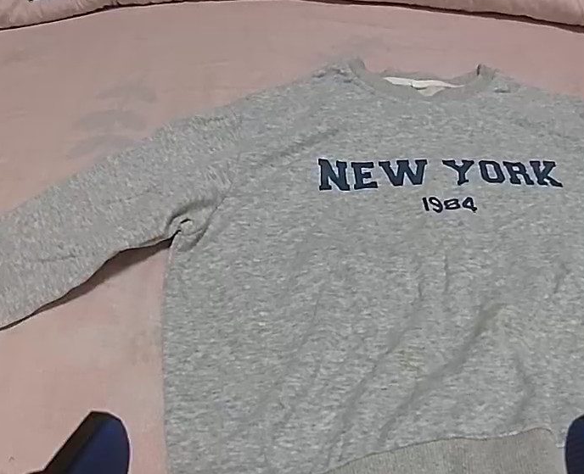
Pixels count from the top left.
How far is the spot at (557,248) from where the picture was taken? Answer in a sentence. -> The distance from the camera to the spot at (557,248) comes out to 0.375 meters.
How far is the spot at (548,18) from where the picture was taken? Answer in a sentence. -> The distance from the camera to the spot at (548,18) comes out to 0.635 meters.
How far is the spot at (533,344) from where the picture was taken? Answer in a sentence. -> The distance from the camera to the spot at (533,344) comes out to 0.324 meters.
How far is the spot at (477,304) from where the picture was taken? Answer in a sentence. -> The distance from the camera to the spot at (477,304) comes out to 0.345 meters.
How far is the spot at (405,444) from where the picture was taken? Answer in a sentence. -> The distance from the camera to the spot at (405,444) comes out to 0.287 meters.
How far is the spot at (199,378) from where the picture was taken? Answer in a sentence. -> The distance from the camera to the spot at (199,378) comes out to 0.331 meters.
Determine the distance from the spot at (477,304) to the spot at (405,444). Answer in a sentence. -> The segment joining the spot at (477,304) and the spot at (405,444) has a length of 0.114 meters.
